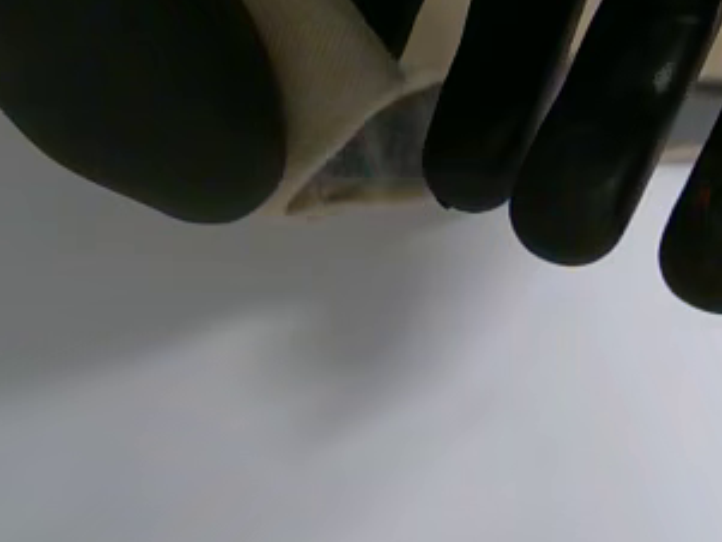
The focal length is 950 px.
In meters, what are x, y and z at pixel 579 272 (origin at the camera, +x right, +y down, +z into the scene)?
(0.059, 0.000, 0.251)

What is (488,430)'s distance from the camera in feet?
0.73

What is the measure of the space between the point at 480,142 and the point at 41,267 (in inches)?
3.32

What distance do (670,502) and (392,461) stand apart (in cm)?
9.4

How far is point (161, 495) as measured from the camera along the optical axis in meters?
0.17

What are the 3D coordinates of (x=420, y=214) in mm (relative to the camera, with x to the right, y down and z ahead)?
(14, -13, 223)

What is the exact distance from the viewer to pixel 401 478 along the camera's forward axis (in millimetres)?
204

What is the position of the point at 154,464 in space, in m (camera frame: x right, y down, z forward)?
(-0.037, 0.035, 0.175)

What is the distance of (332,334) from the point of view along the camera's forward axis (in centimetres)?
20.3

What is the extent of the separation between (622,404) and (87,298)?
0.14m

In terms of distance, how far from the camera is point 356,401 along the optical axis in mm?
202

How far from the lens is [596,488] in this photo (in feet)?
0.78

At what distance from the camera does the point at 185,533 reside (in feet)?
0.57

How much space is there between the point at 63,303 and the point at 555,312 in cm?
12.5

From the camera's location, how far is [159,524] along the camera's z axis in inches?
6.80

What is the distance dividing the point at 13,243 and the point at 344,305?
0.07 metres

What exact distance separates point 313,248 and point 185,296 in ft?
0.10

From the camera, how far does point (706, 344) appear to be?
27.5 centimetres
